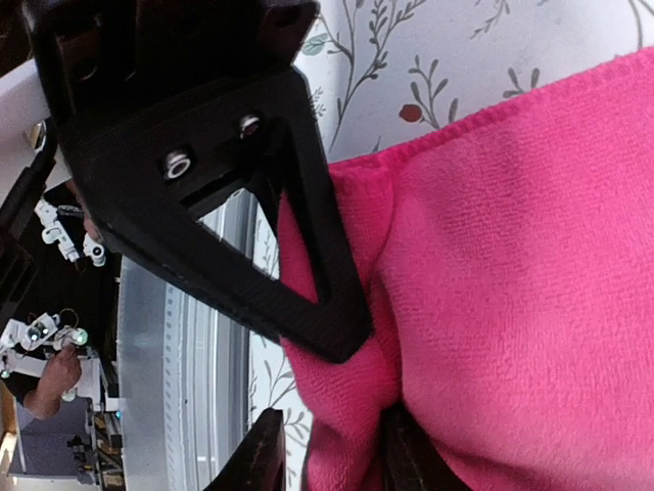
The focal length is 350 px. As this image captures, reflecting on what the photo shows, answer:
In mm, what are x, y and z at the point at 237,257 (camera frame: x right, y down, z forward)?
(-20, 3, 74)

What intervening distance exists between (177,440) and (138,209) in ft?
0.93

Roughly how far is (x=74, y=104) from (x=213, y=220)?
180 millimetres

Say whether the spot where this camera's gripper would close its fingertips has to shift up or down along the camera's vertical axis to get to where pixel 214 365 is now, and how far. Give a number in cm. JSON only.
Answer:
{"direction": "down", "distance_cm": 2.8}

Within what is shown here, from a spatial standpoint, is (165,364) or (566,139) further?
(165,364)

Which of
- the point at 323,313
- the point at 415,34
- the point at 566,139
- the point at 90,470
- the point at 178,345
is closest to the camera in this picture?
the point at 566,139

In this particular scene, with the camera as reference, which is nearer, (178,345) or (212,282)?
(212,282)

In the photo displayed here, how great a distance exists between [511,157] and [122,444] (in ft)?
2.60

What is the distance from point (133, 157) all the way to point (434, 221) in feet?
0.23

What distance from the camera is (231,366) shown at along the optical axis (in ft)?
0.67

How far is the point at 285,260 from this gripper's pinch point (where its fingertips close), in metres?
0.05

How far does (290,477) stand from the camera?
0.451 ft

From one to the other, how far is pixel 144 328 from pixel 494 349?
1.424 ft

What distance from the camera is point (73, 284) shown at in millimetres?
727

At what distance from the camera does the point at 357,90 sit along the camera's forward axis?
0.462 ft

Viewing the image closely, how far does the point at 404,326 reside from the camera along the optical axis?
0.08 metres

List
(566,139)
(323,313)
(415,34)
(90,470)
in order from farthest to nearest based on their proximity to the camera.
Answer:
(90,470), (415,34), (323,313), (566,139)

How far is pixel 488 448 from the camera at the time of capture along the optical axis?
0.198ft

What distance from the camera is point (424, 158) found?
0.09 meters

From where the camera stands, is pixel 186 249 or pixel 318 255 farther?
pixel 318 255

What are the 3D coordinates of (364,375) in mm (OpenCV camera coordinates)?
(9, 34, 85)

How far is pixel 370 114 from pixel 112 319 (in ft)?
2.92

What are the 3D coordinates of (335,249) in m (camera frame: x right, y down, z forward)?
(0.002, 0.001, 0.090)

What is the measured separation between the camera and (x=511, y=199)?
0.07 m

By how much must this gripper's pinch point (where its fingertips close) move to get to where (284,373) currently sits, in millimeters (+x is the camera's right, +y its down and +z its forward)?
(-22, 7, 58)

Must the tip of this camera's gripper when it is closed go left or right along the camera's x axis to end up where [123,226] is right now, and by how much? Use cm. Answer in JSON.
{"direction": "left", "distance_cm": 4.4}

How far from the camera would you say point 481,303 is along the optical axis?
2.74 inches
